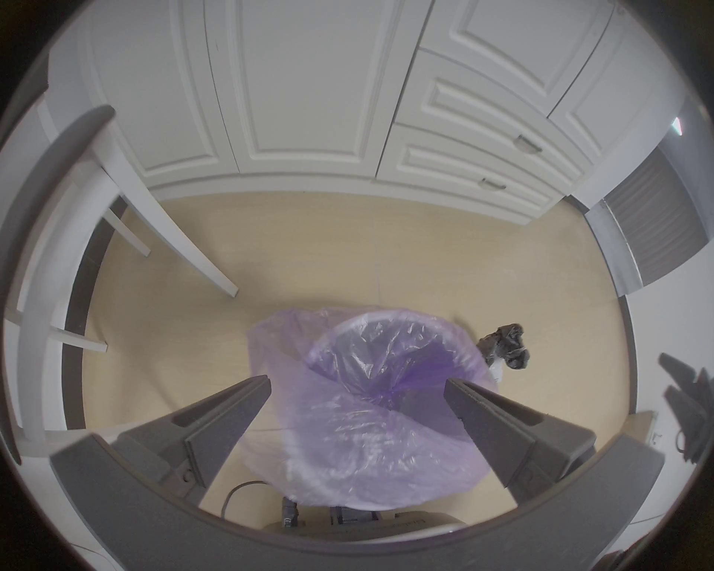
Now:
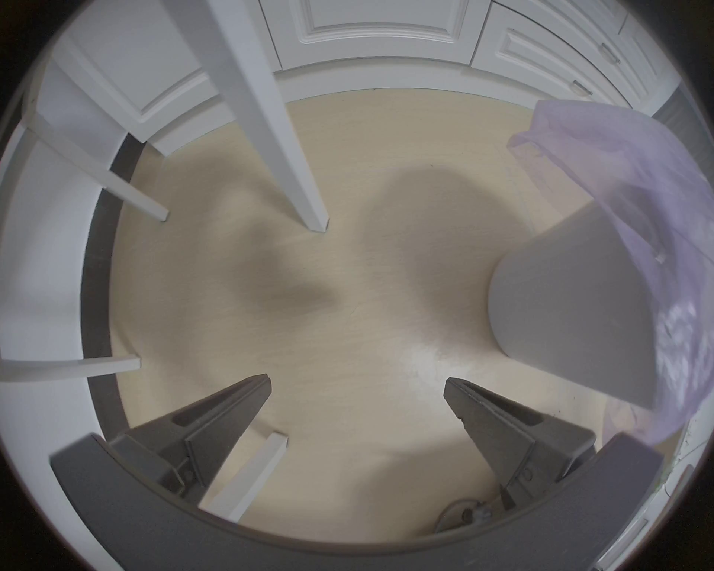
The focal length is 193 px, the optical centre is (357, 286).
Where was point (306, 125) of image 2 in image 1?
[248, 215]
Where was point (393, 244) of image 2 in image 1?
[269, 312]
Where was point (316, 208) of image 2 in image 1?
[224, 286]
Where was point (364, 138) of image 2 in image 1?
[278, 235]
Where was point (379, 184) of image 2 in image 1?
[274, 271]
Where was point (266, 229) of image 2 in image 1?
[204, 286]
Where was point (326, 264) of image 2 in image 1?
[229, 316]
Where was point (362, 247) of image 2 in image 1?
[251, 311]
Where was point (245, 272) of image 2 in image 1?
[187, 309]
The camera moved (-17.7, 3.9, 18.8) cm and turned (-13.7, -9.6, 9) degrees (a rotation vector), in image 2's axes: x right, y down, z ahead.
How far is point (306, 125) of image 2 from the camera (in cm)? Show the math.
In image 1: (248, 215)
Lens distortion: too large to triangulate
Depth by eye ~ 31.0 cm
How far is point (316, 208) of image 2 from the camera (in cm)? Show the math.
In image 1: (224, 286)
Lens distortion: too large to triangulate
Depth by eye ~ 21.7 cm
